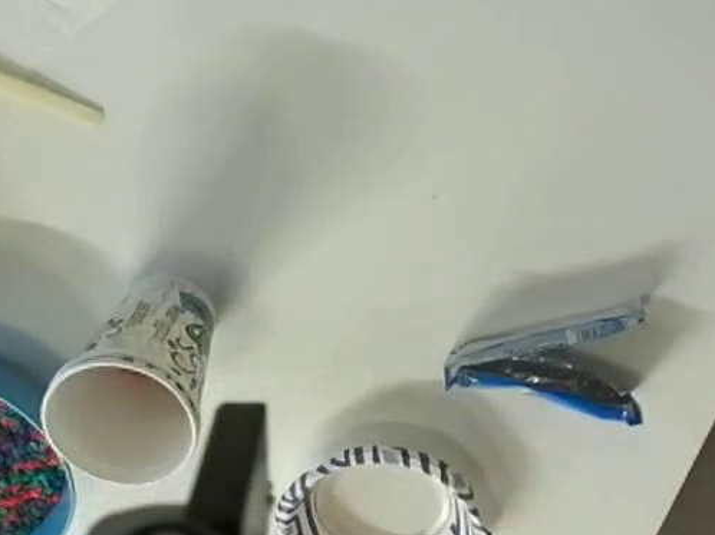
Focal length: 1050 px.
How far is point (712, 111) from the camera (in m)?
0.59
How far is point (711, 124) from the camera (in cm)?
59.2
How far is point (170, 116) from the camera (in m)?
0.62
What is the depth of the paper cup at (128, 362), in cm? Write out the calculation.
Real span ≈ 12.8 cm
Edges: (111, 480), (140, 280)
Span in pixels = sqrt((140 - 111)^2 + (480 - 280)^2) = 202 px
Depth = focal length * real span / span in pixels = 1050 * 12.8 / 202 = 66.5 cm
